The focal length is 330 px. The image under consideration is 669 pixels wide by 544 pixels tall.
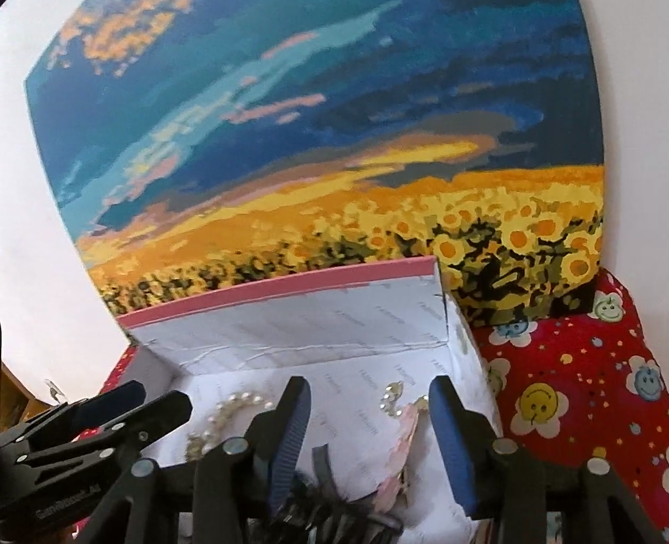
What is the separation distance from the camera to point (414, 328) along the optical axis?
21.5 centimetres

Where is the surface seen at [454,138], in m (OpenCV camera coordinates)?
(0.067, -0.079, 0.170)

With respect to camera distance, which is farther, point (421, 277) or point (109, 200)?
point (109, 200)

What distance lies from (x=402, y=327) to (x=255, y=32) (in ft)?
0.717

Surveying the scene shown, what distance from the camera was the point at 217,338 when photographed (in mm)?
251

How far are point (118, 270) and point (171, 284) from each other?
3.02 inches

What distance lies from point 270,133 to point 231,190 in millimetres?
51

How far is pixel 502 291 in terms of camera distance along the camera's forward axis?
21.0 cm

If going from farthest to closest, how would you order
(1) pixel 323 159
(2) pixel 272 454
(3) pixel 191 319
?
(3) pixel 191 319 > (1) pixel 323 159 > (2) pixel 272 454

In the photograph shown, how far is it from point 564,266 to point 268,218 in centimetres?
21.1

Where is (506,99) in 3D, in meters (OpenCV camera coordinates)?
(0.094, -0.101, 0.149)

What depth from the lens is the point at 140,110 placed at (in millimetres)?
199

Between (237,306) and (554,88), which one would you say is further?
(237,306)

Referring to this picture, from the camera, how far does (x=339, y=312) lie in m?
0.213

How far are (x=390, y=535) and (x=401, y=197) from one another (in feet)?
0.638

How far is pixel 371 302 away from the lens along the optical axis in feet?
0.666

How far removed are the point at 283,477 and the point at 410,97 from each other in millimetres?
186

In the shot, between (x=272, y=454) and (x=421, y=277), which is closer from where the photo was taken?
(x=272, y=454)

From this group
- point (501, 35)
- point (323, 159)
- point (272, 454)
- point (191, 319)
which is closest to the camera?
point (272, 454)

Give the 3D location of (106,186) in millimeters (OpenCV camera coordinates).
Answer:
(-209, -82, 240)

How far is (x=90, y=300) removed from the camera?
417 millimetres

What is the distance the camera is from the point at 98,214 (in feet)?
0.850

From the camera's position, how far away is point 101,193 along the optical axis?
0.245m
